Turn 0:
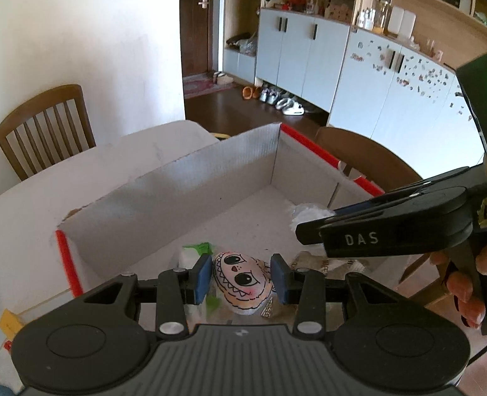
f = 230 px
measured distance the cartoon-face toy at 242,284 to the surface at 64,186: 390 millimeters
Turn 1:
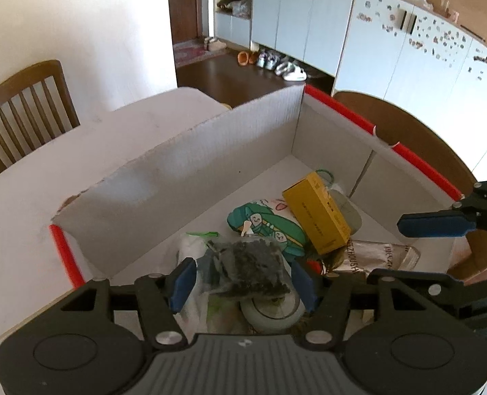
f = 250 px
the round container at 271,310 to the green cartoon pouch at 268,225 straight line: 79 millimeters
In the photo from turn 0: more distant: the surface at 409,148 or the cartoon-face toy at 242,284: the surface at 409,148
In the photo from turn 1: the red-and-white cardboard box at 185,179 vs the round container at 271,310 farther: the red-and-white cardboard box
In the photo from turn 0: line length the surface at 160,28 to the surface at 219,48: 1919 millimeters
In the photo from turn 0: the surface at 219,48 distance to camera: 2460 millimeters
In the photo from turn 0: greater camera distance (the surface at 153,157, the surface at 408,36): the surface at 408,36
